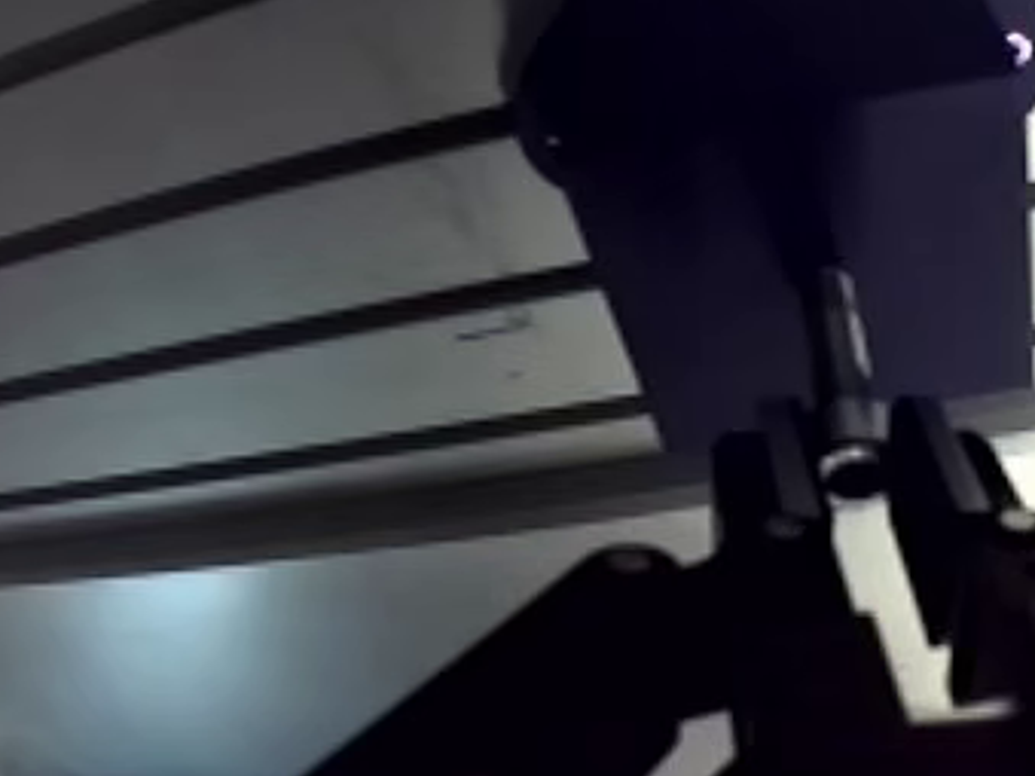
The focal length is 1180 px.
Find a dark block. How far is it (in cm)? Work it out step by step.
Pixel: (728, 84)
Endpoints: (579, 223), (1032, 109)
Size in the image = sqrt((1032 - 579)^2 + (223 - 109)^2) = 467 px
Physical size: about 7.5 cm
Depth = focal length * physical size / size in the image = 1180 * 7.5 / 467 = 19.0 cm
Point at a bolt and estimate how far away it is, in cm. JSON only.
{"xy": [844, 365], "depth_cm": 17.9}
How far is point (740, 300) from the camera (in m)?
0.203
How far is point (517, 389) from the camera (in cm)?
32.3
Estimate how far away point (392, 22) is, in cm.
24.3
